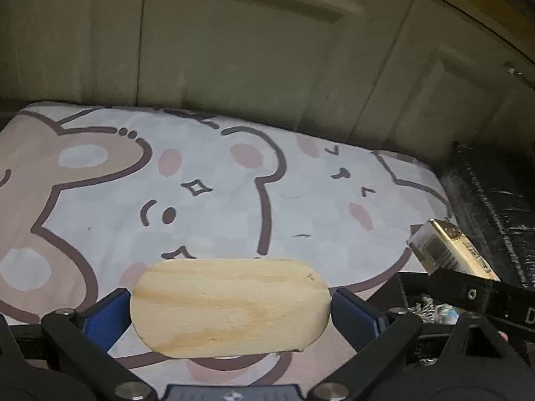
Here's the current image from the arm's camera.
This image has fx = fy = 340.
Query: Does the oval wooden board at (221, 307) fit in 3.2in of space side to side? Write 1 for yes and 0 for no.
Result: 1
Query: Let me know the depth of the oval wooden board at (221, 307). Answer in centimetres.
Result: The camera is 12.7cm from the oval wooden board at (221, 307).
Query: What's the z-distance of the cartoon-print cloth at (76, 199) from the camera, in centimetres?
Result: 36.0cm from the camera.
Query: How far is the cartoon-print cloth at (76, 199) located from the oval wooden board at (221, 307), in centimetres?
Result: 29.6cm or so.
